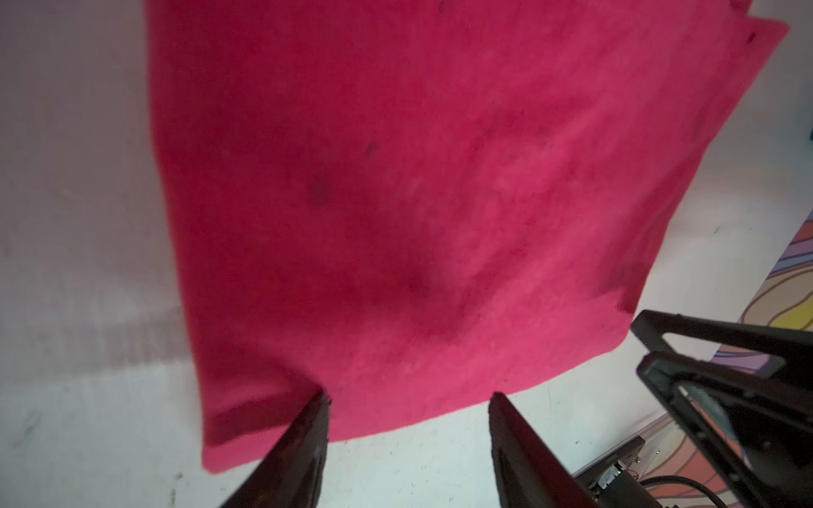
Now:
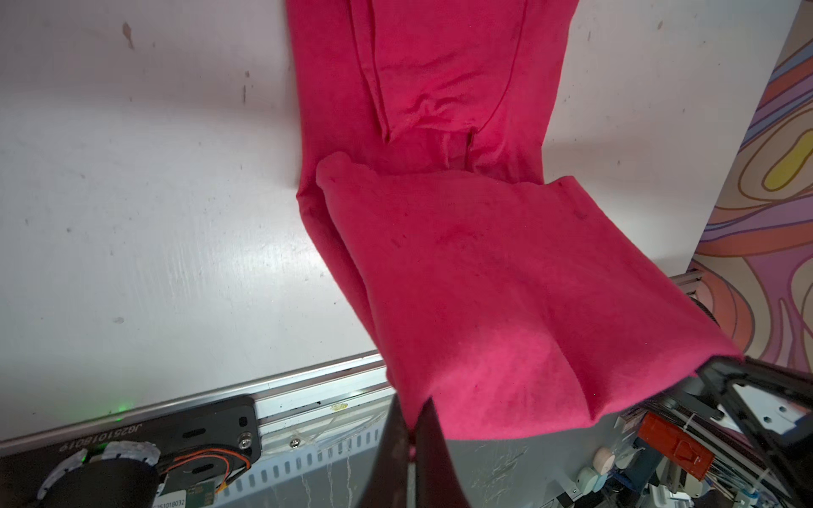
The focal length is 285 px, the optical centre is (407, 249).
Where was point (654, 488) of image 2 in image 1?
out of view
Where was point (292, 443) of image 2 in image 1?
out of view
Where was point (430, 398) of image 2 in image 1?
moved
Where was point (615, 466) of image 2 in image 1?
out of view
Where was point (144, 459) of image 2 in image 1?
moved
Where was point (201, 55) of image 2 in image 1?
[89, 489]
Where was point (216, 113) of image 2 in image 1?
out of view
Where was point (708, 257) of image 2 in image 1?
hidden
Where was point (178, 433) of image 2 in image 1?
moved
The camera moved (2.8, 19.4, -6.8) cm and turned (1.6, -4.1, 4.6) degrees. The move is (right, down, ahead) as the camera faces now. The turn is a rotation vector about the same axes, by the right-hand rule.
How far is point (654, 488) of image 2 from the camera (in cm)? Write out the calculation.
Match in image 1: out of view, so can't triangulate
Depth by eye ~ 73.2 cm
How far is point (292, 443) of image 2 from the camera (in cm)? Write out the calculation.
Match in image 1: out of view, so can't triangulate
Depth by eye ~ 29.0 cm
